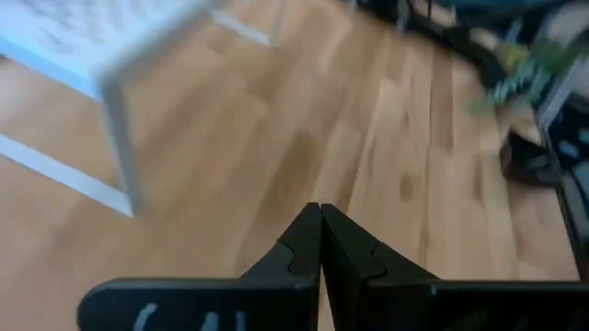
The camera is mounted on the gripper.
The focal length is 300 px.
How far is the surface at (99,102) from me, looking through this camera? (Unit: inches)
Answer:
About 5.5 in.
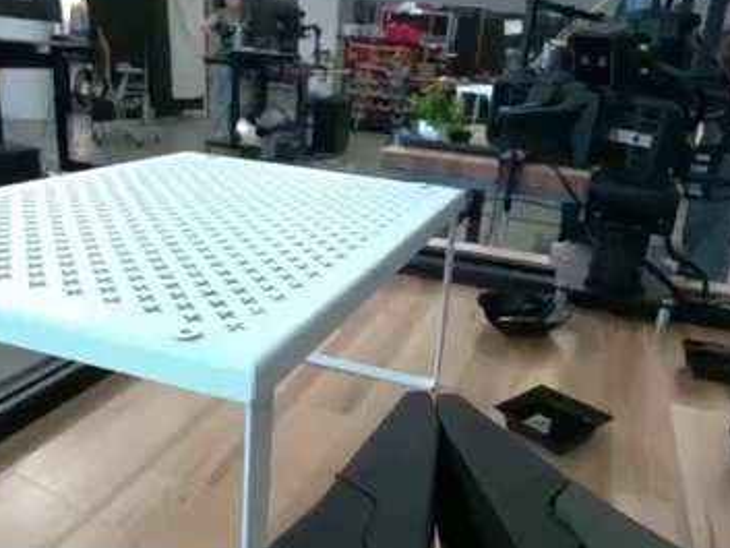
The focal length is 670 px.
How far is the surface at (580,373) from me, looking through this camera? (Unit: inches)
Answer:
About 22.2 in.
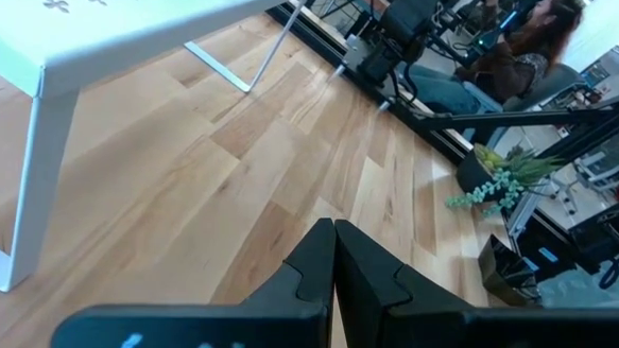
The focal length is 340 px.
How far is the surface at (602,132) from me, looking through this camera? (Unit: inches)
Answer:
About 23.3 in.
